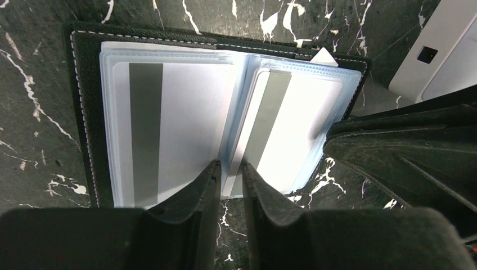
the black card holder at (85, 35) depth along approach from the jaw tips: 0.006 m
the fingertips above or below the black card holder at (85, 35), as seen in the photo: below
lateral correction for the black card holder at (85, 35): left
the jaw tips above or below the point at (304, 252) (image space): above
